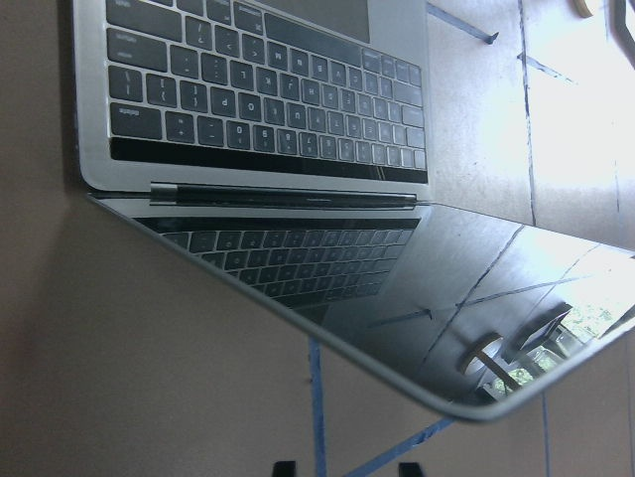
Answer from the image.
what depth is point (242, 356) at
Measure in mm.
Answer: It's roughly 285 mm from the lens.
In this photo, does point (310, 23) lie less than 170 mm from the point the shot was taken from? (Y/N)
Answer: N.
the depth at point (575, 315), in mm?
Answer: That's 160 mm.
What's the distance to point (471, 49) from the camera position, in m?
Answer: It's about 0.503 m away.
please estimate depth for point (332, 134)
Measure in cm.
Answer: It's roughly 33.9 cm from the lens.
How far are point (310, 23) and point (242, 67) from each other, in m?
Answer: It's about 0.076 m.
